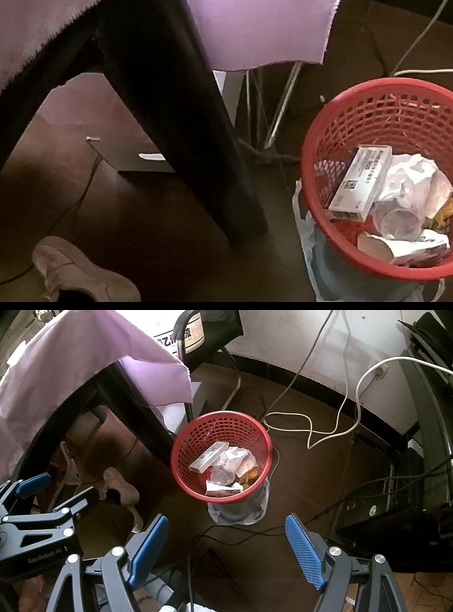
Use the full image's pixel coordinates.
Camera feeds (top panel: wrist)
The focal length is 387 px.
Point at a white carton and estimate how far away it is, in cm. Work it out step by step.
Position in the image: (362, 180)
Edge pixels: (345, 175), (380, 193)
Size in pixels = √((380 − 345)² + (193 − 175)²) = 39 px
Real size ≈ 4.2 cm
Depth = focal length × real size ÷ size in pixels = 387 × 4.2 ÷ 39 = 41.7 cm
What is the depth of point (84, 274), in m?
0.617
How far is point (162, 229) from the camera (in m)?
0.790
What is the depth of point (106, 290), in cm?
60.6
